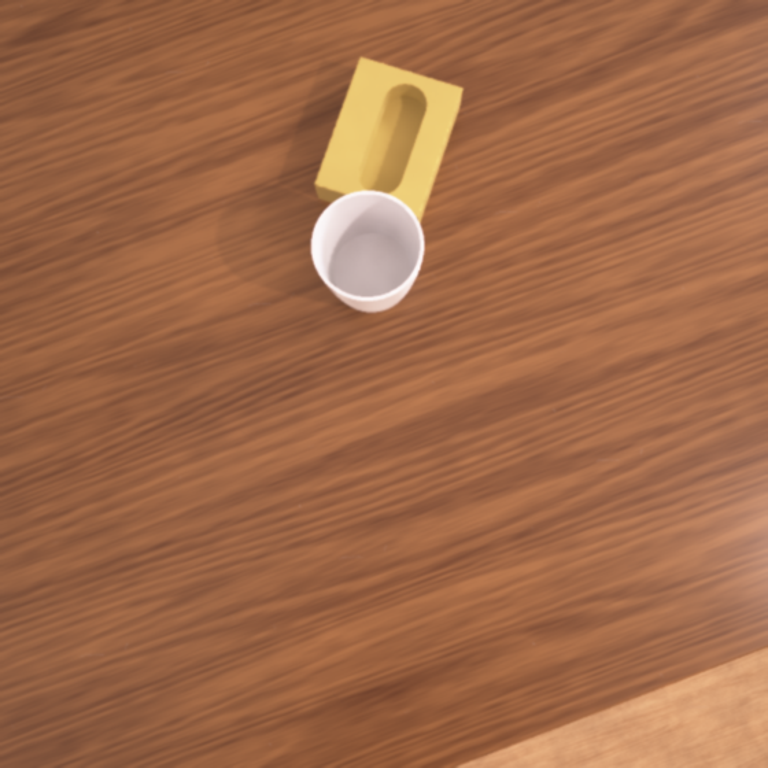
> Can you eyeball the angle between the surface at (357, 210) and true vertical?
5°
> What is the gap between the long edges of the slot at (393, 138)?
2.7 cm
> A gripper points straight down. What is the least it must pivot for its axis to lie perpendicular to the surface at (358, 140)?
0°
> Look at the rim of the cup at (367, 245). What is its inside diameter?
5.8 cm
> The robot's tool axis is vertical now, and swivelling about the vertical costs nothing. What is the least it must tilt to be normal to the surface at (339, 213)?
86°
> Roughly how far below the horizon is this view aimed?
84°
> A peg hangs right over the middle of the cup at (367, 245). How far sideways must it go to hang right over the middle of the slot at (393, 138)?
7.8 cm
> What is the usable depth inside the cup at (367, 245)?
5.1 cm
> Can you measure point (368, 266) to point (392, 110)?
10.1 cm
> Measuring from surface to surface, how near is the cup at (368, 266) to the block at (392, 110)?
0.6 cm
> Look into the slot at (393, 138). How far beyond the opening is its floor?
1.3 cm
